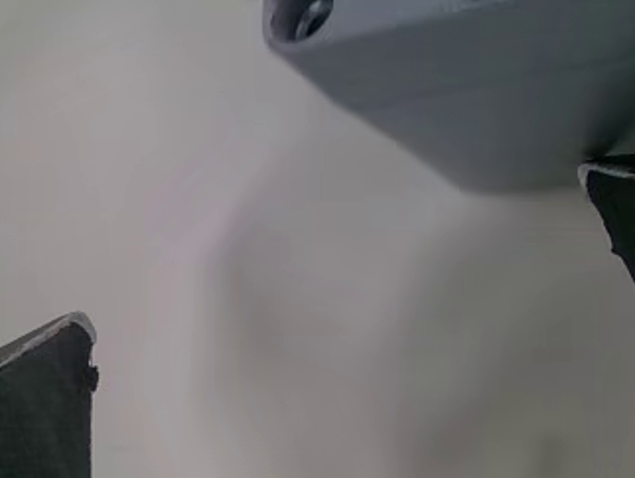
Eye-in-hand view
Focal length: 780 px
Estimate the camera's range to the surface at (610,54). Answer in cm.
7.3
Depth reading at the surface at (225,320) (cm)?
13.0
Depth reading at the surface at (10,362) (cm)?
8.6
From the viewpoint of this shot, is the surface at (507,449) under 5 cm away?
no
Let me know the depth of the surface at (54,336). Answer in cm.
10.1
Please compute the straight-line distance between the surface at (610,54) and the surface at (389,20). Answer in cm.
2.1
